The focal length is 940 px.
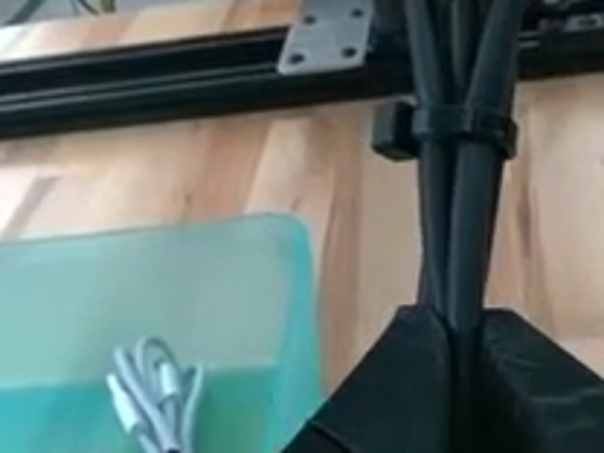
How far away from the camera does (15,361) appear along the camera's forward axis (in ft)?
1.293

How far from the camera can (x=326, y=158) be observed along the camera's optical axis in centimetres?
49.7

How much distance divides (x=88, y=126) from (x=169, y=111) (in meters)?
0.052

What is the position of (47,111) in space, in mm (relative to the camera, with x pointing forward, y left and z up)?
(579, 152, 70)

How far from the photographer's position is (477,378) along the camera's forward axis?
91mm

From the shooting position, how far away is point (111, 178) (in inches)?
20.65

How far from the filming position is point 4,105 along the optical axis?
0.588 m

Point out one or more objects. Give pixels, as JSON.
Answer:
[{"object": "bundled black cable", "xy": [451, 1]}]

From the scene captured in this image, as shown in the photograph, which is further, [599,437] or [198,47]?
[198,47]

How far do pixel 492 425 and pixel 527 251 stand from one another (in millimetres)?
324

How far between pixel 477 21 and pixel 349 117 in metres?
0.420

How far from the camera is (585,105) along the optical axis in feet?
1.596

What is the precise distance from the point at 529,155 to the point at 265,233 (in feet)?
0.578

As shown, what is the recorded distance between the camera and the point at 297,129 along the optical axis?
0.527 m

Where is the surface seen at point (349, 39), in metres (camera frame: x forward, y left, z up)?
(0.559, -0.030, 0.112)

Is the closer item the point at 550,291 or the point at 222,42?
the point at 550,291

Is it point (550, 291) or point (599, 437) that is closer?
point (599, 437)

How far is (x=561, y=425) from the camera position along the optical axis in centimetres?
7.5
